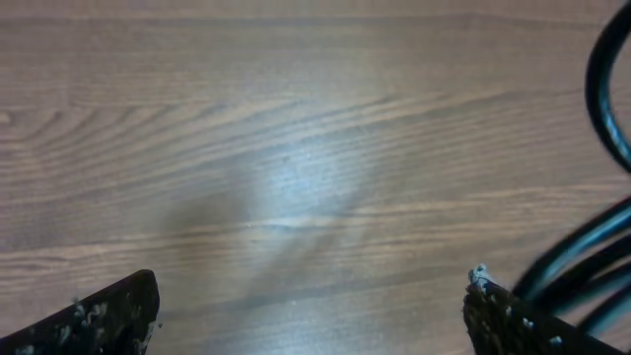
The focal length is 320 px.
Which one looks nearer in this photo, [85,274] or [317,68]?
[85,274]

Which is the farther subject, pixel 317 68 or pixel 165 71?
pixel 317 68

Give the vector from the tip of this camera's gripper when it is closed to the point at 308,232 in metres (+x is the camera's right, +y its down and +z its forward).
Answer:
(-0.008, 0.021, 0.228)

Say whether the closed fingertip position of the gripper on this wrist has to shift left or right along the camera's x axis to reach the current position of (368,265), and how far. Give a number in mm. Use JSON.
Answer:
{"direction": "right", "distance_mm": 54}

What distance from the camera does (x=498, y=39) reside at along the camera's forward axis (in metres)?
0.393

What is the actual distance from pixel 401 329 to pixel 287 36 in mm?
330

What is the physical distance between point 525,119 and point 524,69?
0.065 m

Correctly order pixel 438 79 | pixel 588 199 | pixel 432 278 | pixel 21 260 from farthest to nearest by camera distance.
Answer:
pixel 588 199, pixel 438 79, pixel 432 278, pixel 21 260

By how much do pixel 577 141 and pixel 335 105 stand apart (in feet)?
1.040

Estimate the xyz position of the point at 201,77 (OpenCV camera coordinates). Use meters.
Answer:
(-0.114, -0.100, 0.318)

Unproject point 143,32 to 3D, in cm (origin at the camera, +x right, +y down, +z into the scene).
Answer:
(-16.9, -14.3, 31.1)

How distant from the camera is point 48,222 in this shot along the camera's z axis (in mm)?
279

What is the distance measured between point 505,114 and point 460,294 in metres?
0.218

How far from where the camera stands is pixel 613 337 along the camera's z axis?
383 millimetres

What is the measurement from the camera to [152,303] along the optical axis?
9.3 centimetres

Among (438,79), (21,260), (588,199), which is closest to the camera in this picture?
(21,260)

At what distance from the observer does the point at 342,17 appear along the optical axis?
35.4cm

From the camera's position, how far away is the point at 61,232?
0.918ft

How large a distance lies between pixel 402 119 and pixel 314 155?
0.109m

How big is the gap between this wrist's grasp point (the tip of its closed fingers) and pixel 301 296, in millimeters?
235

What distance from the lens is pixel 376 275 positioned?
1.090ft

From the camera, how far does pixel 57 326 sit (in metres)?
0.061

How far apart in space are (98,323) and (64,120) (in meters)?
0.297

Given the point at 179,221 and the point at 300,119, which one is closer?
the point at 179,221

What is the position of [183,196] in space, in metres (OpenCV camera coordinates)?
(-0.126, 0.018, 0.303)

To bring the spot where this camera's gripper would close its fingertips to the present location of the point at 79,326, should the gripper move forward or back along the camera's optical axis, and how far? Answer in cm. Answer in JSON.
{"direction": "back", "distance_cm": 3.1}

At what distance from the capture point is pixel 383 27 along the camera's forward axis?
1.191ft
